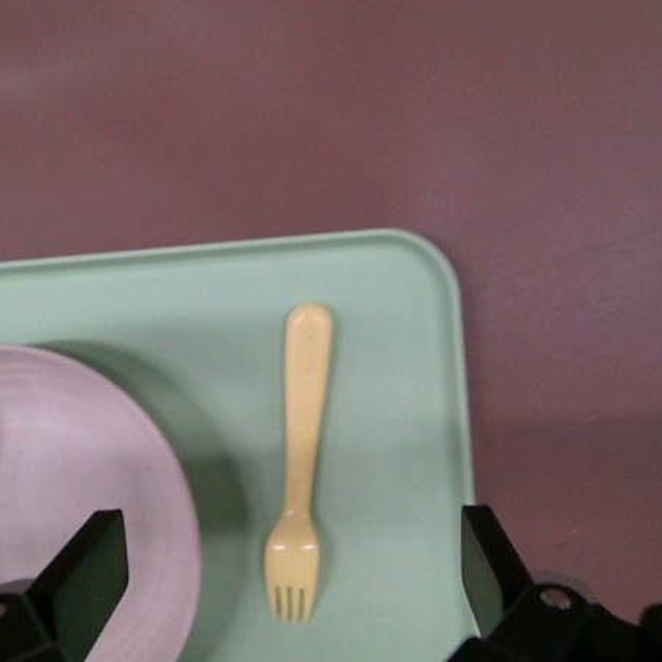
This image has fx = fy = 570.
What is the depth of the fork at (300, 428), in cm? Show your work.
Real size ≈ 15.8 cm
Opposite edges: (288, 621), (308, 303)
Size in pixels = √((308 − 288)² + (621 − 303)²) = 319 px
Distance = focal length × real size ÷ size in pixels = 570 × 15.8 ÷ 319 = 28.2 cm
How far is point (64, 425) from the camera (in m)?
0.289
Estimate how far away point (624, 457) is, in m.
0.272
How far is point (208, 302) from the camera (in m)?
0.289
